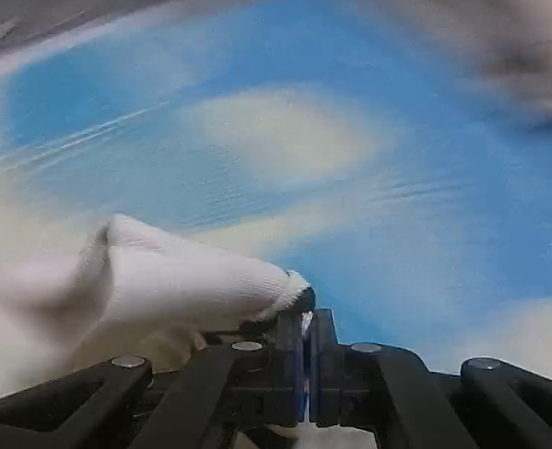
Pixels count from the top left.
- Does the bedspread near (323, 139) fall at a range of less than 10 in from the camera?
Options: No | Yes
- No
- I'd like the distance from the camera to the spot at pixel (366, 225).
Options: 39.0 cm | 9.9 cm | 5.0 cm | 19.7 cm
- 39.0 cm
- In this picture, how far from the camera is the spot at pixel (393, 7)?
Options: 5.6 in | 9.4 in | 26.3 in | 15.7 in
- 26.3 in
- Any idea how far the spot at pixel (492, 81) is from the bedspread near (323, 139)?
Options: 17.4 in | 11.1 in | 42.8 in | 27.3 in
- 11.1 in
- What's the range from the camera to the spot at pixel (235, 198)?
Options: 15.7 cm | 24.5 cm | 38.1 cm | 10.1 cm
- 38.1 cm
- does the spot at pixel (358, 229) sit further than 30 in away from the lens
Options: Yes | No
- No
